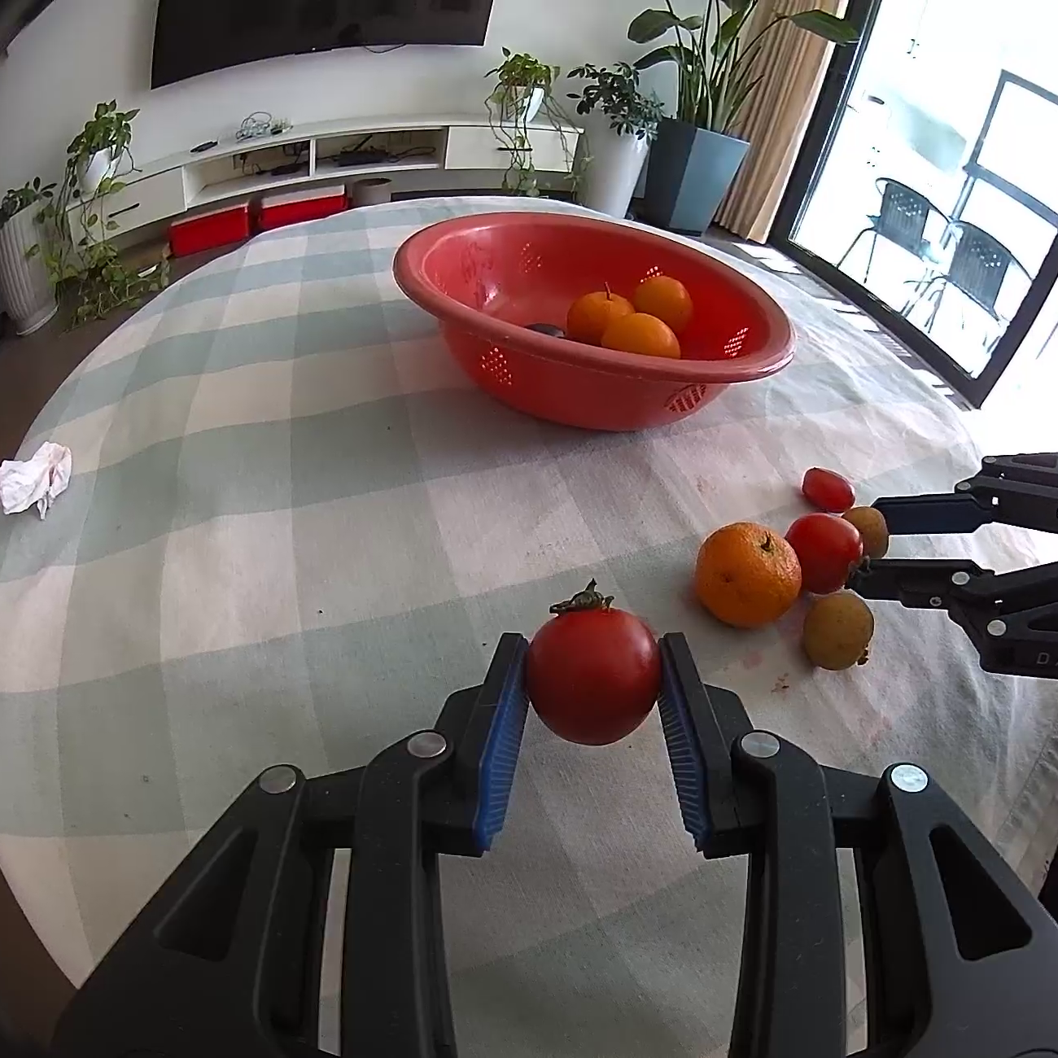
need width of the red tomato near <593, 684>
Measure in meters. Probably around 0.032 m.
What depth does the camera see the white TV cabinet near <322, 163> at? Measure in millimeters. Its depth is about 1340 mm.
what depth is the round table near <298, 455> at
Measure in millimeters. Its depth is about 179 mm.
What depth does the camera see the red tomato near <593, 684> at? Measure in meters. I'd estimate 0.103 m.
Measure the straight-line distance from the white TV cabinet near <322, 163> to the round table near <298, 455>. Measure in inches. That's roughly 78.0 in.
